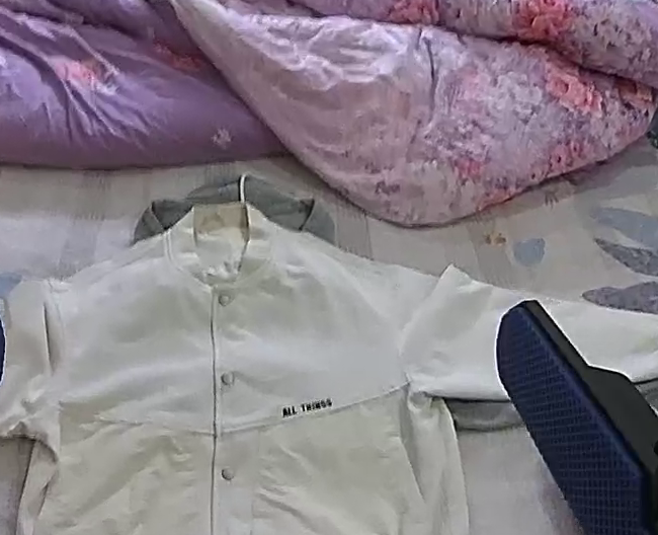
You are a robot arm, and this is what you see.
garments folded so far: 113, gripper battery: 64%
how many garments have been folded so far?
113 garments
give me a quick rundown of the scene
A white jacket is laid out flat on a patterned bed sheet, with a grey garment showing beneath it. Bunched-up purple and pink floral bedding lies across the top of the view. A dark blue textured gripper finger reaches in from the lower right.
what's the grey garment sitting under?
It's under the white jacket.
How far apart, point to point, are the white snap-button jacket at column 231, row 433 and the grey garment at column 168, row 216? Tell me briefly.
Roughly 0.377 m.
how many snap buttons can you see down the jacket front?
three snaps
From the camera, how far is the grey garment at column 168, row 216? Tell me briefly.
Somewhere near 0.941 m.
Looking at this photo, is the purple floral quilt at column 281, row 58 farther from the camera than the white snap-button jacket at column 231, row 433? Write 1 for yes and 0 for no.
1
